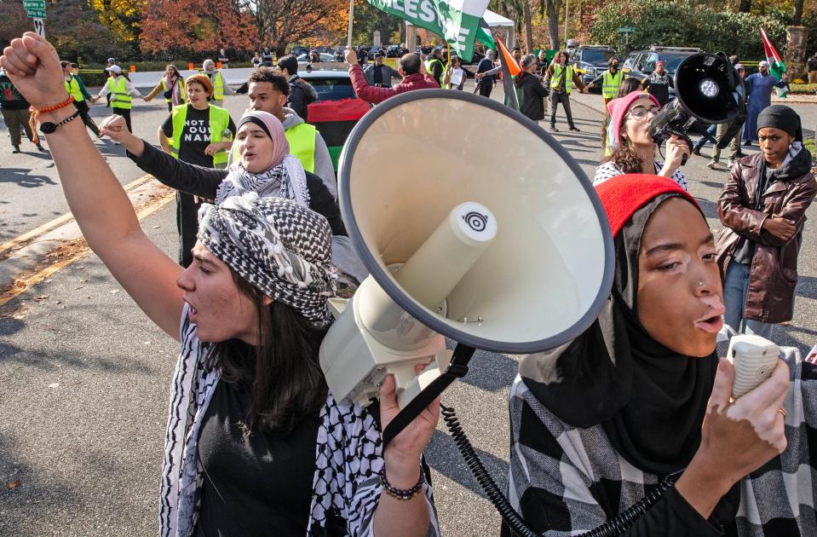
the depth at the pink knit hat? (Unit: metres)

~2.56 m

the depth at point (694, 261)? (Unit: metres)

~1.30 m

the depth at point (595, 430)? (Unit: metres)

~1.32 m

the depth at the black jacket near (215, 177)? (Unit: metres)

~2.45 m

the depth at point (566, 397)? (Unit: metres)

~1.29 m

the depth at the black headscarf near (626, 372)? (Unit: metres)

~1.28 m

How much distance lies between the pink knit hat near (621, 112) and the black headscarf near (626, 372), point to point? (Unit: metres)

~1.44 m

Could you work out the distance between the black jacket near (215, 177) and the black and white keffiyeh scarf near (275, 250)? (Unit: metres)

~1.16 m

